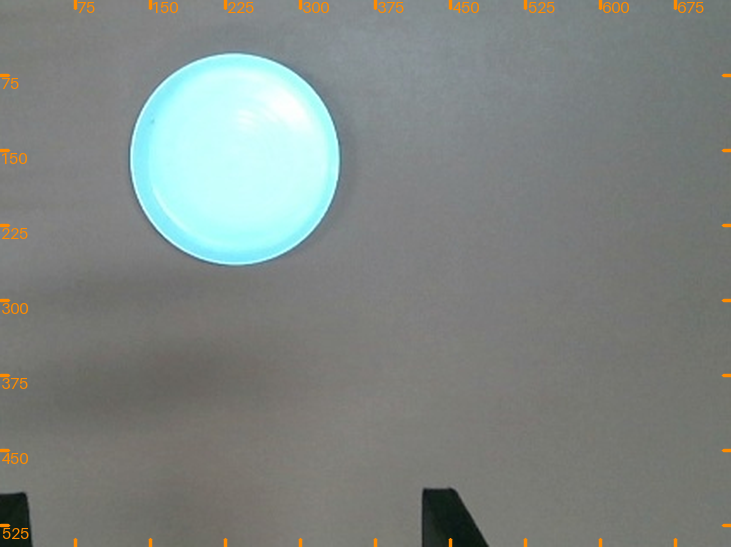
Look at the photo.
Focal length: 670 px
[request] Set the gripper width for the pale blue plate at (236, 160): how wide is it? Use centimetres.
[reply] 18.8 cm
